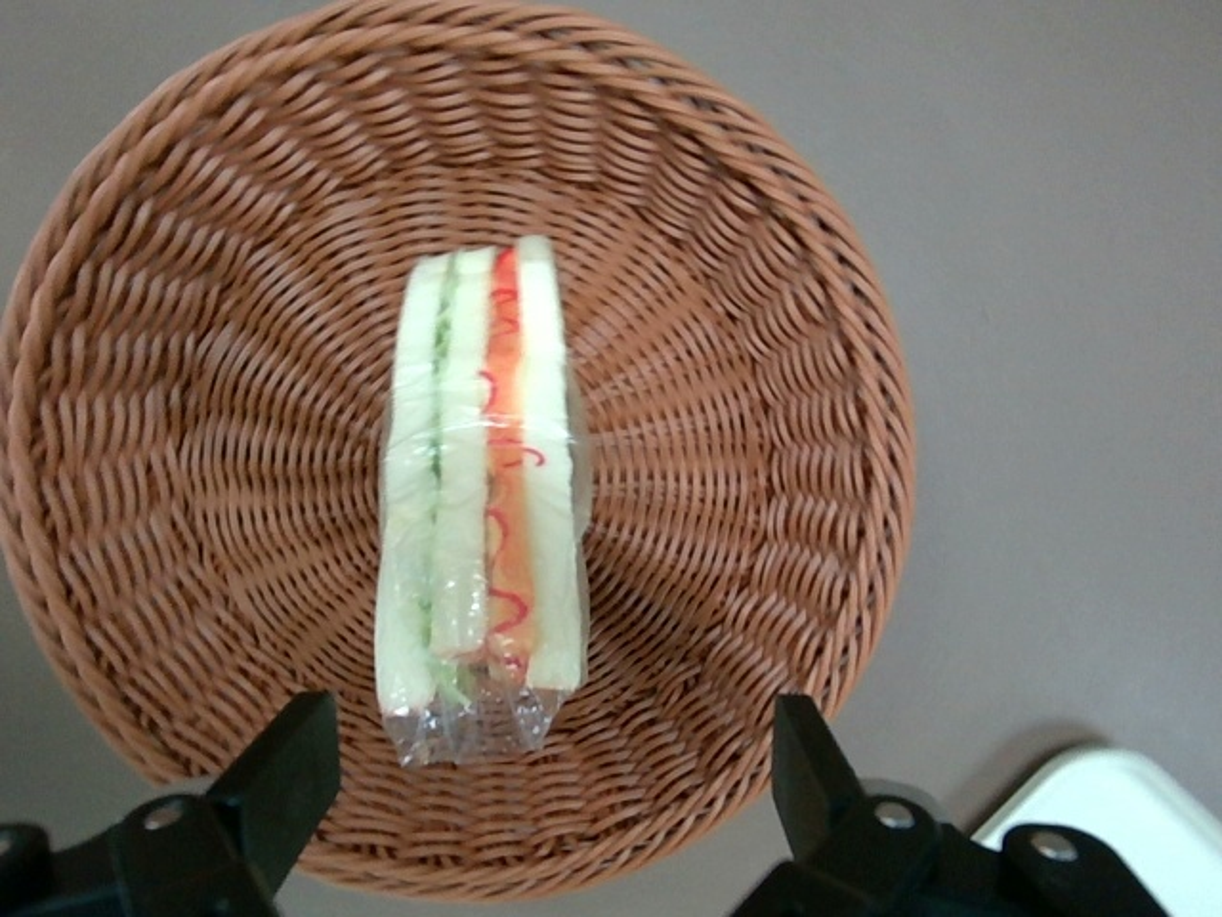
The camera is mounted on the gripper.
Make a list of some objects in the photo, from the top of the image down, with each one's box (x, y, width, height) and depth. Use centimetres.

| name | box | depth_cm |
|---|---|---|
| brown wicker basket | [0, 0, 913, 900] | 26.8 |
| wrapped sandwich | [374, 237, 212, 527] | 17.6 |
| white plastic object | [974, 749, 248, 168] | 32.3 |

